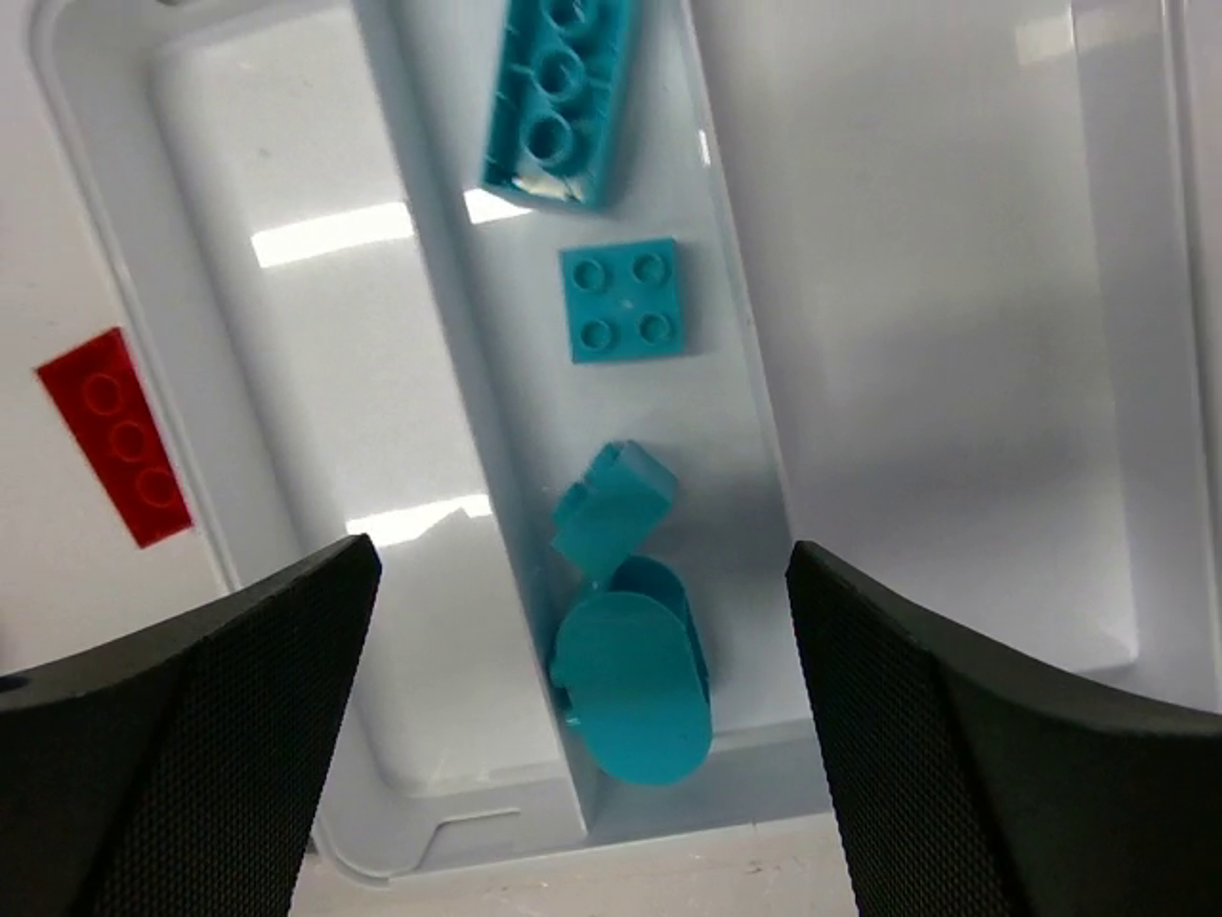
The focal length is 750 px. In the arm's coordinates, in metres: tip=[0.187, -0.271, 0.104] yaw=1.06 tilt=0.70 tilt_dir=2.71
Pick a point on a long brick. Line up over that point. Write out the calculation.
Long brick: at (558, 98)
Spot straight below the gripper: (602, 489)
Gap right in the image ≈ -0.012 m
Gap up in the image ≈ 0.102 m
Image right, in the arm's axes = (cos(yaw), sin(yaw)) = (cos(1.06), sin(1.06)) = (0.489, 0.872)
Image up, in the arm's axes = (-sin(yaw), cos(yaw)) = (-0.872, 0.489)
Move = gap right × image right + gap up × image up = -0.012 × (0.489, 0.872) + 0.102 × (-0.872, 0.489) = (-0.095, 0.039) m
New position = tip + move = (0.187, -0.271) + (-0.095, 0.039) = (0.092, -0.232) m
Length of the move = √((-0.095)² + 0.039²) = 0.103 m
Lined up already (within 0.02 m)? 0.103 ≥ 0.02, so no
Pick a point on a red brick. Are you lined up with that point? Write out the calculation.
Red brick: at (115, 461)
Spot straight below the gripper: (602, 489)
Gap right in the image ≈ -0.156 m
Gap up in the image ≈ 0.002 m
Image right, in the arm's axes = (cos(yaw), sin(yaw)) = (cos(1.06), sin(1.06)) = (0.489, 0.872)
Image up, in the arm's axes = (-sin(yaw), cos(yaw)) = (-0.872, 0.489)
Move = gap right × image right + gap up × image up = -0.156 × (0.489, 0.872) + 0.002 × (-0.872, 0.489) = (-0.078, -0.135) m
New position = tip + move = (0.187, -0.271) + (-0.078, -0.135) = (0.109, -0.406) m
Length of the move = √((-0.078)² + (-0.135)²) = 0.156 m
Lined up (within 0.02 m)? 0.156 ≥ 0.02, so no
